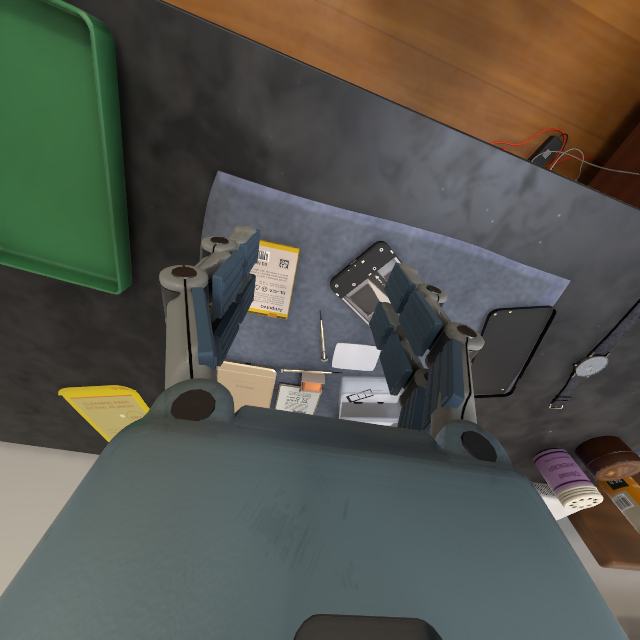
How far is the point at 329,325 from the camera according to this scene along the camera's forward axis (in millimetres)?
302

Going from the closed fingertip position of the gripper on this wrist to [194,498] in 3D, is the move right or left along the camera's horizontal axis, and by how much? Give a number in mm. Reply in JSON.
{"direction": "left", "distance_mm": 18}

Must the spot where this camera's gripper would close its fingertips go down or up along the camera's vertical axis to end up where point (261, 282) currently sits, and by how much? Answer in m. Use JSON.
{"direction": "up", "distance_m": 0.024}

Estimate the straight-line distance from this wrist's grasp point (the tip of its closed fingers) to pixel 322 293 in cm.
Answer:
13.0

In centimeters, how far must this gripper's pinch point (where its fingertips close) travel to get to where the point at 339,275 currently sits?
11.5

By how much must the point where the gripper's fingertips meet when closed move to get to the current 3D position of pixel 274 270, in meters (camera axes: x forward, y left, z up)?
(0.108, 0.046, 0.035)

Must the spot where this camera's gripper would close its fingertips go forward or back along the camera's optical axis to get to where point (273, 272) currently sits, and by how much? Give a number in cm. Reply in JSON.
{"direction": "forward", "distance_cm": 10.9}

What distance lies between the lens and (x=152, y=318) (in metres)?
0.30

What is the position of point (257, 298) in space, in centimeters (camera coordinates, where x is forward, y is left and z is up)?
(27.5, 6.7, 2.3)

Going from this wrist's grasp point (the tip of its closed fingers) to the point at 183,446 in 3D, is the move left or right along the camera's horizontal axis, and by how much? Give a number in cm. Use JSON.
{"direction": "left", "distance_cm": 2.3}

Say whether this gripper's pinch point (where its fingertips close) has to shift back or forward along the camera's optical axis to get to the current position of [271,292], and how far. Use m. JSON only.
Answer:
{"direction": "forward", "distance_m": 0.123}

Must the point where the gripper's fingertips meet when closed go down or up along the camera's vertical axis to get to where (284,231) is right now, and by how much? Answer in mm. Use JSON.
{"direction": "up", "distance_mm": 68}

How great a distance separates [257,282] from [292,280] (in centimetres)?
3.6

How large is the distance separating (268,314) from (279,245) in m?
0.08

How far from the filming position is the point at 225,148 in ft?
0.67

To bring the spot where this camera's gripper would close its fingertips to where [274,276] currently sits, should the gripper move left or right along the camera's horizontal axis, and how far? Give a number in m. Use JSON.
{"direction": "left", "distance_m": 0.047}

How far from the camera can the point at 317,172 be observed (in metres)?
0.21

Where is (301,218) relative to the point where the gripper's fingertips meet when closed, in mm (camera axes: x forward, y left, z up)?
(84, 17, 77)

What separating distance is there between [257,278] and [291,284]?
0.115 feet

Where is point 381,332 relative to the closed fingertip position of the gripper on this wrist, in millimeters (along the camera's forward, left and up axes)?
(5, -37, -23)
